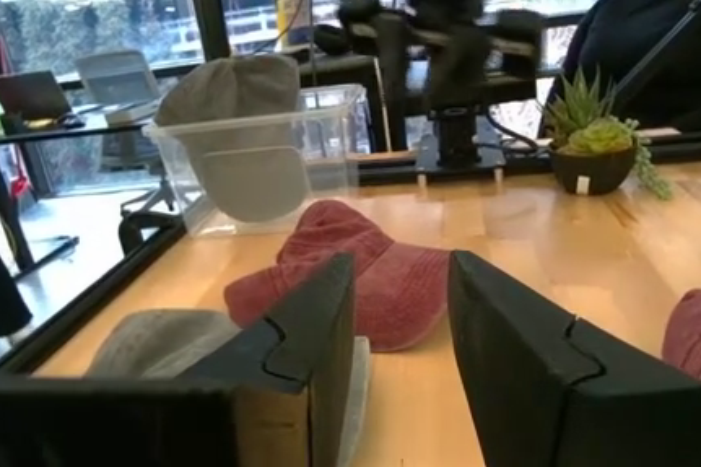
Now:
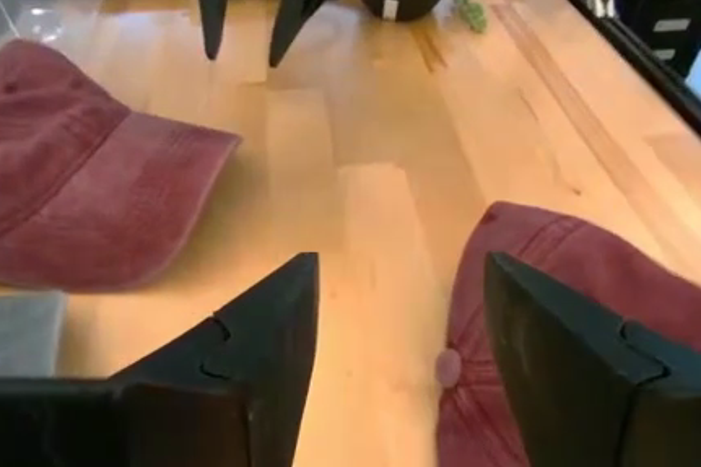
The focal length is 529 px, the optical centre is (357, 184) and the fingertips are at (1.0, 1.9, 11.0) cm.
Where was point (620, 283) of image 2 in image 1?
out of view
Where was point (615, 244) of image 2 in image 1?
out of view
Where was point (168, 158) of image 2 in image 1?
[428, 262]
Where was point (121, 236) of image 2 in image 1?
[396, 310]
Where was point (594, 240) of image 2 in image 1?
out of view
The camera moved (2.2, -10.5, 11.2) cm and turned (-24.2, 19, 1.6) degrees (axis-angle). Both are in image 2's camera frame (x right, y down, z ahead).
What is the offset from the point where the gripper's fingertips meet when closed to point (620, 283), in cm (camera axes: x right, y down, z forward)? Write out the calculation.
In image 1: out of view, so can't triangulate
Depth by eye ≈ 23.0 cm
Right of the camera = (x − centre x) × depth ÷ focal length = (620 − 357) × 23.0 ÷ 529 = 11.4 cm
Down from the camera = (y − centre y) × depth ÷ focal length = (283 − 184) × 23.0 ÷ 529 = 4.3 cm
Offset = (right, down, depth) − fingertips = (11.4, 4.3, 23.0) − (1.0, 1.9, 11.0) = (10.4, 2.4, 12.0) cm
Would the fingertips close on that exact spot? no
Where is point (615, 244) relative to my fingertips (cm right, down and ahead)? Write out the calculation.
In image 1: out of view, so can't triangulate
Depth by eye ≈ 23.7 cm
Right of the camera = (x − centre x) × depth ÷ focal length = (615 − 357) × 23.7 ÷ 529 = 11.6 cm
Down from the camera = (y − centre y) × depth ÷ focal length = (244 − 184) × 23.7 ÷ 529 = 2.7 cm
Offset = (right, down, depth) − fingertips = (11.6, 2.7, 23.7) − (1.0, 1.9, 11.0) = (10.6, 0.8, 12.7) cm
Would the fingertips close on that exact spot? no
